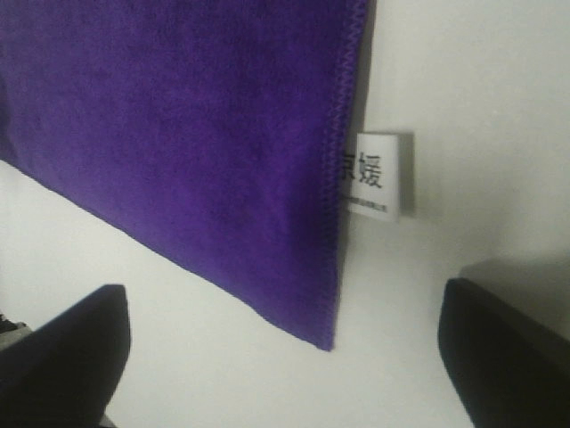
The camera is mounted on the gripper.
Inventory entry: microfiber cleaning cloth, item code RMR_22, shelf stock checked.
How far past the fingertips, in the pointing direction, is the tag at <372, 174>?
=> roughly 19mm
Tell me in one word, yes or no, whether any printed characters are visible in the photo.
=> Yes
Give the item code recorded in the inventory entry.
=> RMR_22
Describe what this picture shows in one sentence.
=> A purple cloth with a stitched edge and a small white label lies on a pale surface, with two dark gripper fingers at the lower left and right.
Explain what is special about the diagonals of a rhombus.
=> The diagonals of a rhombus bisect each other at right angles.
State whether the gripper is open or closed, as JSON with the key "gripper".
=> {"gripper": "open"}
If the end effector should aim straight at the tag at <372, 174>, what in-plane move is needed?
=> right 25mm, up 34mm
